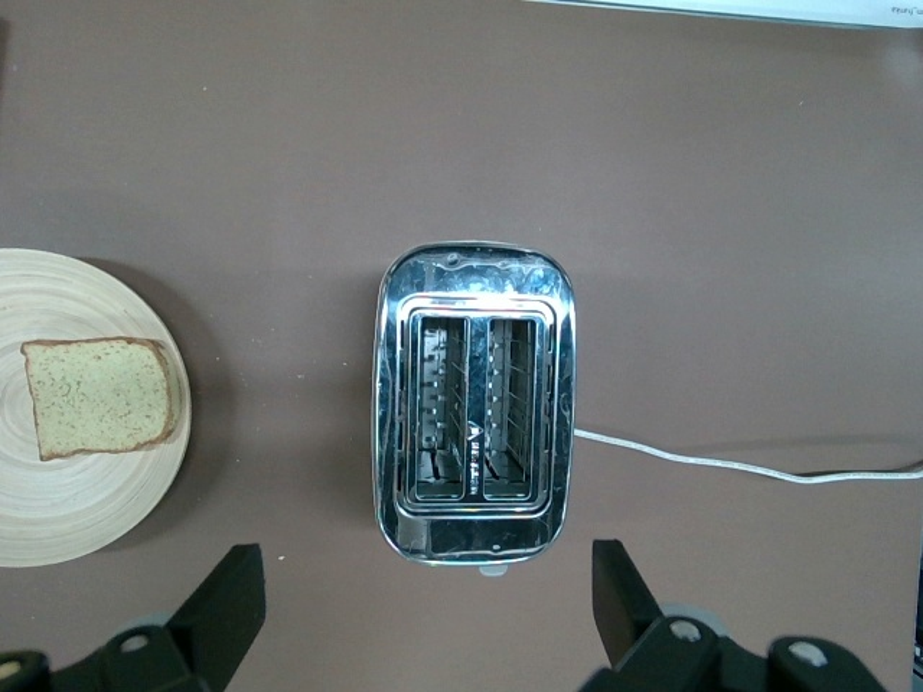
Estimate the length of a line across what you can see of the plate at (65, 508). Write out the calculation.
Physical size ≈ 27.8 cm
Edges: (95, 267), (95, 549)
Size in pixels = 549 - 267 = 282 px
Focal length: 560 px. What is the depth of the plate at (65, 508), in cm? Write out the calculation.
Depth = focal length * physical size / size in pixels = 560 * 27.8 / 282 = 55.2 cm
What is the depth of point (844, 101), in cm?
62.6
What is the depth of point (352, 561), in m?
0.601
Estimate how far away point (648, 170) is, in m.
0.609
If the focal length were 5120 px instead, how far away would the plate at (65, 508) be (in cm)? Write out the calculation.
Depth = focal length * physical size / size in pixels = 5120 * 27.8 / 282 = 504.7 cm
